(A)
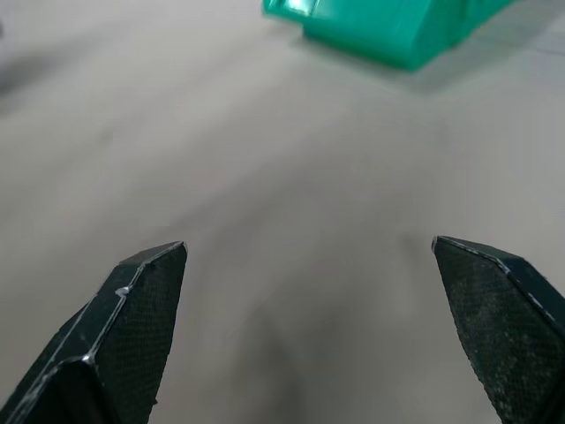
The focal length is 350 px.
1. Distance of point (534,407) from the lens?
approximately 6.2 centimeters
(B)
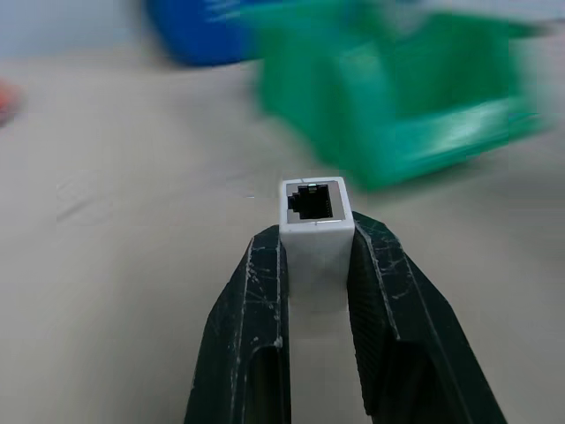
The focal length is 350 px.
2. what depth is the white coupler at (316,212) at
approximately 9.3 centimeters
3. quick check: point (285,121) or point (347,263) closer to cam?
point (347,263)
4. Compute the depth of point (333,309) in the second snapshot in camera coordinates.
approximately 9.3 centimeters
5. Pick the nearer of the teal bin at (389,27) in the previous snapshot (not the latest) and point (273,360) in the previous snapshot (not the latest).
point (273,360) in the previous snapshot (not the latest)
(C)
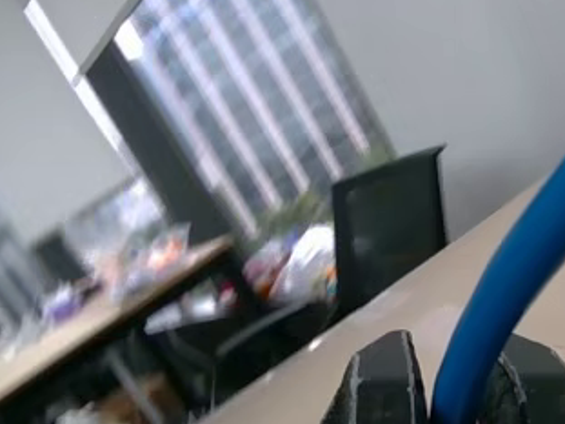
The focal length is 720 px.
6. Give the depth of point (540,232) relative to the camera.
approximately 6.0 centimeters
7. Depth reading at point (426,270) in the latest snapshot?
approximately 76.1 centimeters
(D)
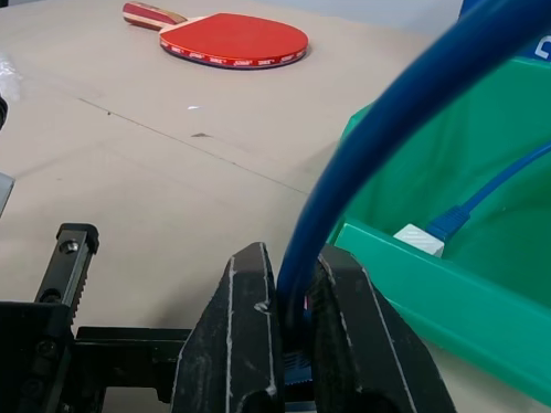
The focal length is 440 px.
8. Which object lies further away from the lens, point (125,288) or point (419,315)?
point (125,288)
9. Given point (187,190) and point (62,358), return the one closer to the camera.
point (62,358)
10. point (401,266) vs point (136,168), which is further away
point (136,168)
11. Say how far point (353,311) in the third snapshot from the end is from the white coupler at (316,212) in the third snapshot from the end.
approximately 2.8 centimeters
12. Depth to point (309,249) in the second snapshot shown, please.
approximately 8.4 centimeters
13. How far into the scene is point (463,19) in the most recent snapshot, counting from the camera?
approximately 5.2 centimeters
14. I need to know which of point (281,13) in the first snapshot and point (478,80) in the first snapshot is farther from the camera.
point (281,13) in the first snapshot
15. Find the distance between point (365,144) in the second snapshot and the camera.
approximately 16.6 centimeters
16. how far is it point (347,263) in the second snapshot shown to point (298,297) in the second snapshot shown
approximately 1.7 centimeters
